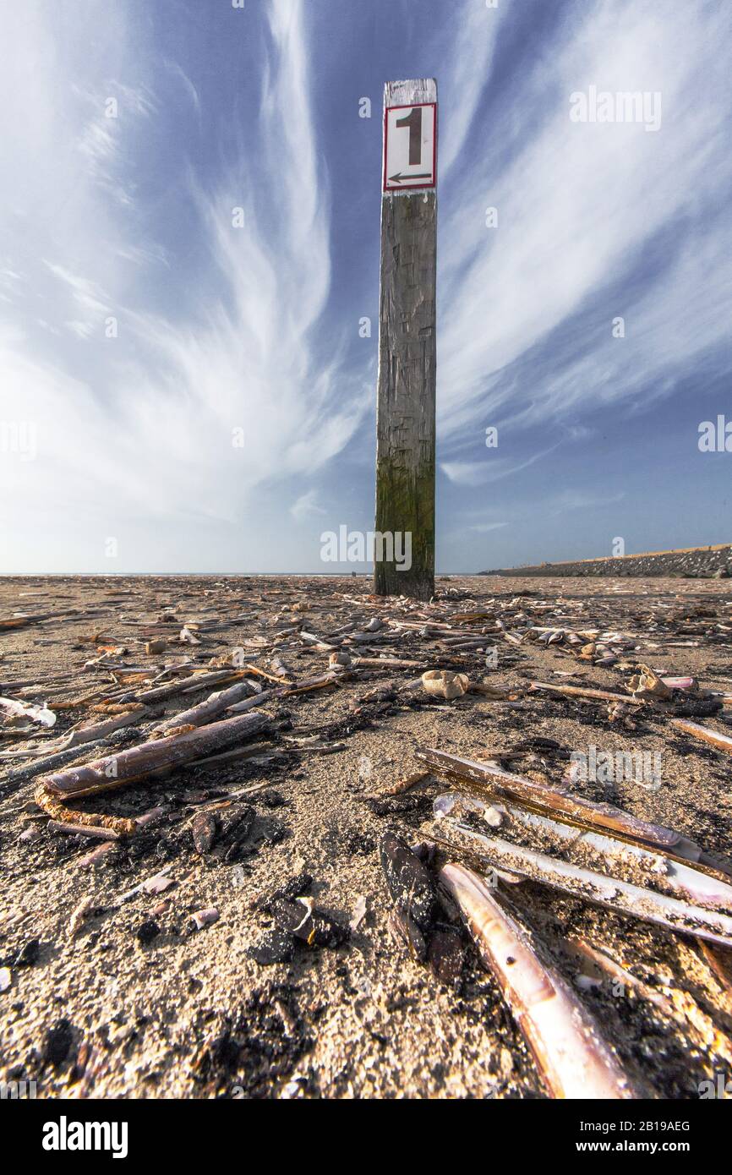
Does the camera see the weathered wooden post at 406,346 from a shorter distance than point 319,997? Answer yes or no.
no

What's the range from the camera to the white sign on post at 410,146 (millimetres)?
1850 millimetres or so.

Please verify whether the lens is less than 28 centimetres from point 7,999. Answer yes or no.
no

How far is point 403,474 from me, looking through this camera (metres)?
Close to 1.850 metres.

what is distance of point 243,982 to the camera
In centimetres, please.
Around 52.8 centimetres.

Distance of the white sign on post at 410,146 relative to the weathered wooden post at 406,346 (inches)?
Around 25.4 inches, point to point.

